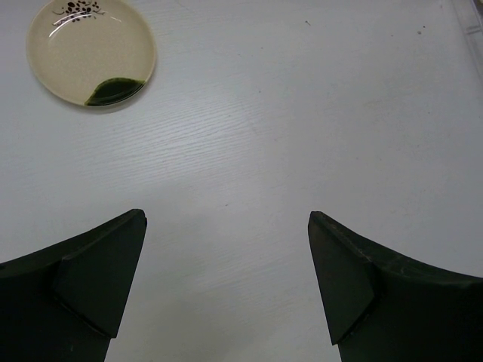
Input: Need the left-right offset of the cream plate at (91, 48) wrt the fingertips. Give it in metres. Leave out the unit. Use signs: + is right.
Output: -0.183
Input: Would the gripper still be short of the cream plate after advancing 0.1 meters in the direction it points? (yes/no)
Output: yes
